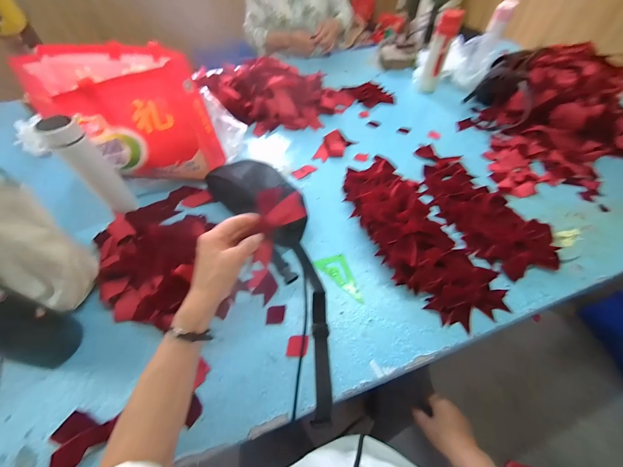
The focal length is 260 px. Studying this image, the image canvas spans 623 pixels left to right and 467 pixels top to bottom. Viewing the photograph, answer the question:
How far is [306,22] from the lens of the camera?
1226 millimetres

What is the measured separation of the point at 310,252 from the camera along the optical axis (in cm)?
55.3

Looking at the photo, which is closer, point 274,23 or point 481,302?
point 481,302

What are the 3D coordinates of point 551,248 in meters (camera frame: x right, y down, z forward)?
(0.482, 0.030, 0.532)

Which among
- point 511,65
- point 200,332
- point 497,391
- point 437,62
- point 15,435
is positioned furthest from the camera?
point 497,391

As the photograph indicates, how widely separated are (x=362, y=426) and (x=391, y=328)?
266 mm

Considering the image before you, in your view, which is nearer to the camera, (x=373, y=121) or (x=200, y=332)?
(x=200, y=332)

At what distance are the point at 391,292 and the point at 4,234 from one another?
24.64 inches

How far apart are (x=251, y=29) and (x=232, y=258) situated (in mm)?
1272

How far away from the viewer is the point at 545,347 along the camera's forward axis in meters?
1.113

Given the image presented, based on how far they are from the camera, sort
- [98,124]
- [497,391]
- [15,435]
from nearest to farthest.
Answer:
[15,435] < [98,124] < [497,391]

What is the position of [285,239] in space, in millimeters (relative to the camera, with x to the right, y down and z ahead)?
(-57, 12, 571)

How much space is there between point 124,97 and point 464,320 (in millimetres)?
755

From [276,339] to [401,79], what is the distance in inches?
42.29

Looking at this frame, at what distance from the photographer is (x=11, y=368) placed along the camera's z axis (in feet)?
1.372

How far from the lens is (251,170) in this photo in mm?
633

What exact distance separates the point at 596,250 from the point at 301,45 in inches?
47.68

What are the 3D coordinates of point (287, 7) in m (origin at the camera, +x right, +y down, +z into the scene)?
(-0.105, -0.993, 1.163)

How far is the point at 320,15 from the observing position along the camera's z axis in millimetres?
1211

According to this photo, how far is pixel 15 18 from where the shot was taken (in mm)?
404

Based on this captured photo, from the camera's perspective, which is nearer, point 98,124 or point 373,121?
point 98,124

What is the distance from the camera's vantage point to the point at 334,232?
58.8cm

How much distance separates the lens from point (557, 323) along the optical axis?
3.520 feet
